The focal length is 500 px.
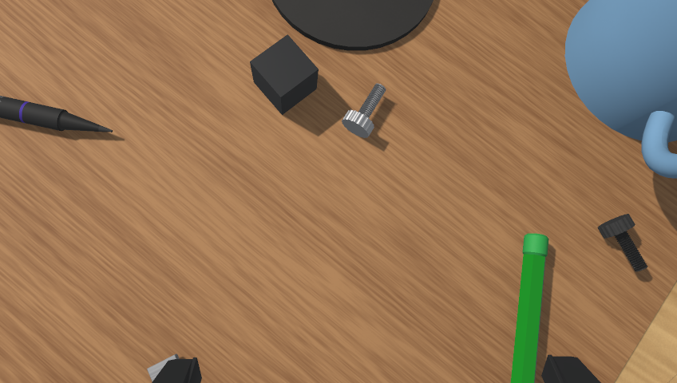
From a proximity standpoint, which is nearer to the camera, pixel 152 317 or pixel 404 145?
pixel 152 317

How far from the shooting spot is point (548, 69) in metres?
0.252

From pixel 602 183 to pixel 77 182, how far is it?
24.4cm

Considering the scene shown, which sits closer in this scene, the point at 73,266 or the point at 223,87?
the point at 73,266

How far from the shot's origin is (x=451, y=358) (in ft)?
0.714

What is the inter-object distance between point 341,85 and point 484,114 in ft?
0.234

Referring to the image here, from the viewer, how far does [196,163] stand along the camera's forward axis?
22.7 centimetres

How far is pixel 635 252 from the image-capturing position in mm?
225

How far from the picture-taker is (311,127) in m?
0.235

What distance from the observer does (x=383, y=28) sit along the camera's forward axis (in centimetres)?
24.5

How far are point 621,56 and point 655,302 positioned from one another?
11.3 centimetres

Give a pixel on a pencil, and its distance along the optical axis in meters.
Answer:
(529, 308), 0.215 meters

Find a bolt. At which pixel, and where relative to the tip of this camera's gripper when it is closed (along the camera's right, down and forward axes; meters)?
[361, 118], offset (0.002, -0.077, 0.097)

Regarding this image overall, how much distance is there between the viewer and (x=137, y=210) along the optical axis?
0.722 feet

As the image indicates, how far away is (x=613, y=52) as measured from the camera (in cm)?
21.8

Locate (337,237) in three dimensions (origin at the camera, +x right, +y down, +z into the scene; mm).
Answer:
(-1, 21, 225)

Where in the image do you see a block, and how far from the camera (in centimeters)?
(284, 74), 21.7 centimeters

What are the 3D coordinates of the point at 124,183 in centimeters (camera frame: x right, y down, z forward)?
(-9.5, -0.3, 22.2)

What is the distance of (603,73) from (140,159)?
0.215 m
